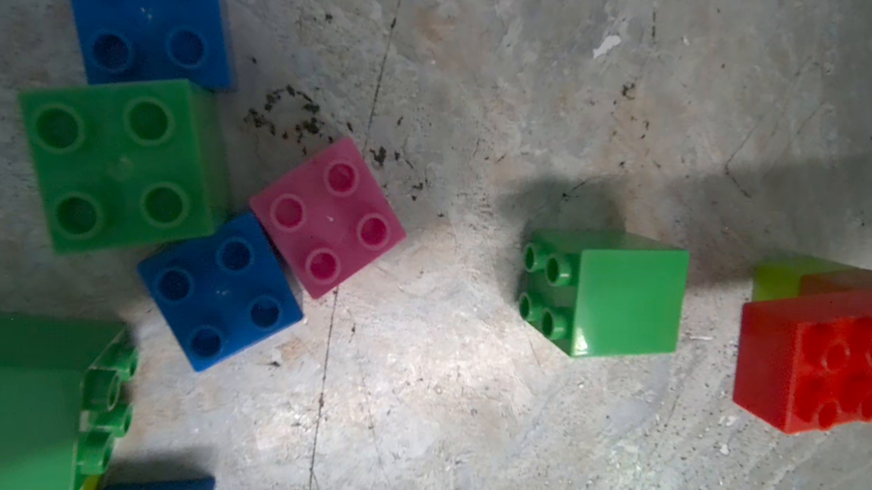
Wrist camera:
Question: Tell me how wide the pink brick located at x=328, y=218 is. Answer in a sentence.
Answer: The span of the pink brick located at x=328, y=218 from edge to edge is 3.2 cm.

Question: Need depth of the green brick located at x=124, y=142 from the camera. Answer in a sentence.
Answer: The camera's distance to the green brick located at x=124, y=142 comes out to 10.2 cm.

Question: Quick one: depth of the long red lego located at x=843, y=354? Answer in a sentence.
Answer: From where the picture was taken, the long red lego located at x=843, y=354 is about 14.3 cm away.

